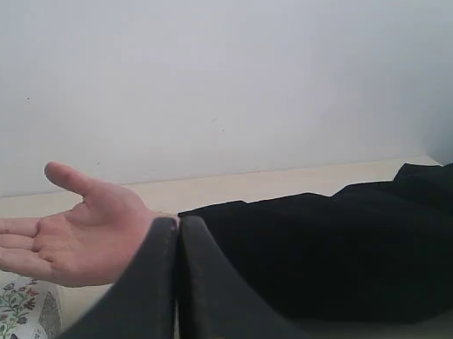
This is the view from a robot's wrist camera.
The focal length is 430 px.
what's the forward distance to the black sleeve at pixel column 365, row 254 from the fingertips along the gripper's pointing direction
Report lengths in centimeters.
12.8 centimeters
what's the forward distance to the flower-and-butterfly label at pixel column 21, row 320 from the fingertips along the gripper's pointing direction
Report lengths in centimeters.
17.3 centimeters
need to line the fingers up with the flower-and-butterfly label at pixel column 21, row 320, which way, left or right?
left
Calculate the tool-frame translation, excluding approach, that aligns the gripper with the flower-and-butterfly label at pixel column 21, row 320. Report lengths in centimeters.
12.1 centimeters to the left, 19.4 centimeters down
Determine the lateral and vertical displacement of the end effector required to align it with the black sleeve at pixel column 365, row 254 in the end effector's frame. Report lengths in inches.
4.9 inches to the right, 3.9 inches down
